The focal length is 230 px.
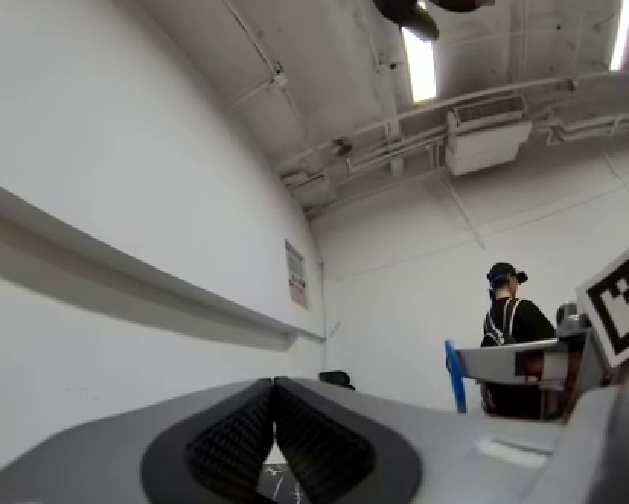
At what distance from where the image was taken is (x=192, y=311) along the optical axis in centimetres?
90.3

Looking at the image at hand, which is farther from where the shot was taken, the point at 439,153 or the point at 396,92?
the point at 439,153

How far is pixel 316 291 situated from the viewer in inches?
90.09

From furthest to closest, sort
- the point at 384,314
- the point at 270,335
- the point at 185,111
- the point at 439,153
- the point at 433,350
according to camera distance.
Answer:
the point at 439,153
the point at 384,314
the point at 433,350
the point at 270,335
the point at 185,111

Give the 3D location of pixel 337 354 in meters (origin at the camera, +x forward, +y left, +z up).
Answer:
(2.181, -0.252, -1.006)

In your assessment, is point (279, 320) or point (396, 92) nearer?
point (279, 320)

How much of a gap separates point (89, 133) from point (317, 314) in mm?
2068

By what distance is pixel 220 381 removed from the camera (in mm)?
919

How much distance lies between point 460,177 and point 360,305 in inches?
75.51

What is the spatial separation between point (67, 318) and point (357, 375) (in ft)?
7.300

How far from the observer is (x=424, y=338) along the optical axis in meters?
2.027

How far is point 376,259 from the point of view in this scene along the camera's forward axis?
2510 millimetres

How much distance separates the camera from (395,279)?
2.358 m

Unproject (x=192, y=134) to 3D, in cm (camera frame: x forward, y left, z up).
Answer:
(102.9, 61.0, 63.6)

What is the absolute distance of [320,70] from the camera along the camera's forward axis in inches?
65.60

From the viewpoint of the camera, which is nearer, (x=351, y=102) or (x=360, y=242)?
(x=351, y=102)

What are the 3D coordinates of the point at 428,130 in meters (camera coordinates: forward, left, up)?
(2.271, -1.240, 1.278)

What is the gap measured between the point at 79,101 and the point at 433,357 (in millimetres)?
2770

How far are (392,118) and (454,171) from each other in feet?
3.273

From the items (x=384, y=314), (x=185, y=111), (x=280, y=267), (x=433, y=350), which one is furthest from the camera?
(x=384, y=314)

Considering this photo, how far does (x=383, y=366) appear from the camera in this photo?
2030 millimetres

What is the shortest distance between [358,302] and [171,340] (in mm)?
1923

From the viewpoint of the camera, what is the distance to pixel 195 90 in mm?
1182
